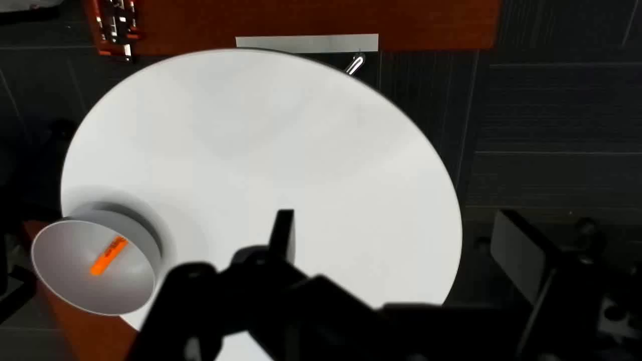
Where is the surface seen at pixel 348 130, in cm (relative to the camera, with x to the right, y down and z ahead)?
(3.2, -6.5, 47.0)

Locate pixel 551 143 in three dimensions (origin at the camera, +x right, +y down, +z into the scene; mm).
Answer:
(819, -138, 1323)

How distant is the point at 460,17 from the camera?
3.826ft

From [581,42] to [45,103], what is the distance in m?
1.754

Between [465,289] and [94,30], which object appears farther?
[465,289]

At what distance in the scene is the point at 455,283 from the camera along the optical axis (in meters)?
1.597

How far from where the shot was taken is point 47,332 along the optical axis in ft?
6.661

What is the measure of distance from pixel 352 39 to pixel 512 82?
559mm

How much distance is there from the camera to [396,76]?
126.0cm

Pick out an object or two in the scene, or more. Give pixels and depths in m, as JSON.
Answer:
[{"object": "bowl", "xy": [60, 261], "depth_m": 0.555}, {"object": "table", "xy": [225, 140], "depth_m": 0.482}, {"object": "marker", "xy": [109, 255], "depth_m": 0.559}]

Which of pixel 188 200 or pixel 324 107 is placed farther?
pixel 188 200

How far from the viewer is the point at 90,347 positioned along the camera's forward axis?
2.067m

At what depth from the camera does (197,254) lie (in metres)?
0.583

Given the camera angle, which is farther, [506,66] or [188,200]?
[506,66]

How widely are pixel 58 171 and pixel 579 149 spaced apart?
189.6 cm

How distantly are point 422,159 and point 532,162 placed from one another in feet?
3.556

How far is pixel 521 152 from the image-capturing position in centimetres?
134.7

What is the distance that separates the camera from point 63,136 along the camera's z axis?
4.171 feet
